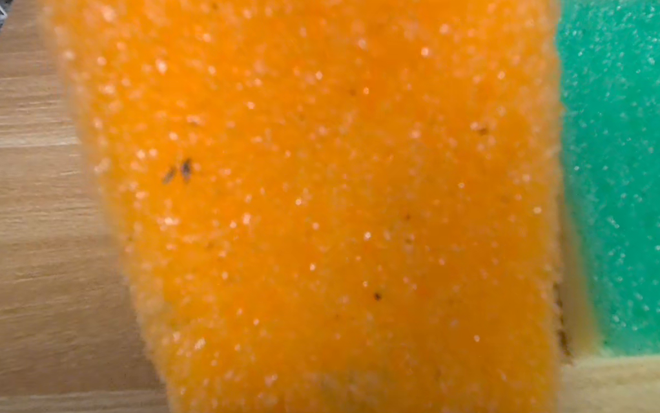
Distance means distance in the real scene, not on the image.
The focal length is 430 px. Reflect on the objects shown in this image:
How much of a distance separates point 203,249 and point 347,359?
2.8 centimetres

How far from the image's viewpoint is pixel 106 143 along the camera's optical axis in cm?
6.5

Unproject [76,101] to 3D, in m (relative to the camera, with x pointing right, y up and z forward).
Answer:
(-0.035, 0.014, 0.065)

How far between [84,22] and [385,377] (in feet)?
0.212

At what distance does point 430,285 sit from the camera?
0.067 meters

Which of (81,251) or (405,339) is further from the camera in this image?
(81,251)

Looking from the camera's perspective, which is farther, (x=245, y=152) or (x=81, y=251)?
(x=81, y=251)

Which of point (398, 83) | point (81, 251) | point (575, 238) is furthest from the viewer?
point (81, 251)

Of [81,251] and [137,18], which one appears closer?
[137,18]

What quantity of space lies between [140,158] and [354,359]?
1.69 inches

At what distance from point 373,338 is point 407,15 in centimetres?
4.5

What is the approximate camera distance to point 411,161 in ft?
0.205

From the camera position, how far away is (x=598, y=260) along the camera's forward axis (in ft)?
0.342

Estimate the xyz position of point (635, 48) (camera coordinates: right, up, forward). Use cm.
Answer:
(9.8, 4.7, 13.0)

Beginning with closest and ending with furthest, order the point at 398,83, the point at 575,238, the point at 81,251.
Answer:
the point at 398,83 < the point at 575,238 < the point at 81,251

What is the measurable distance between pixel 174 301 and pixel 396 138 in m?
0.042

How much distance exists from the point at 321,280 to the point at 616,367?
0.315 feet

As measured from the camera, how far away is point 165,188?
66 millimetres

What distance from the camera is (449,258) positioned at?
2.57 inches

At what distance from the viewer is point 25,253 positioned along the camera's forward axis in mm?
146

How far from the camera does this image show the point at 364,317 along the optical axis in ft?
0.225

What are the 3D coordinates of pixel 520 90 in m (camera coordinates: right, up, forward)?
(0.027, 0.015, 0.059)

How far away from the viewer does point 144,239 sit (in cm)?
6.9
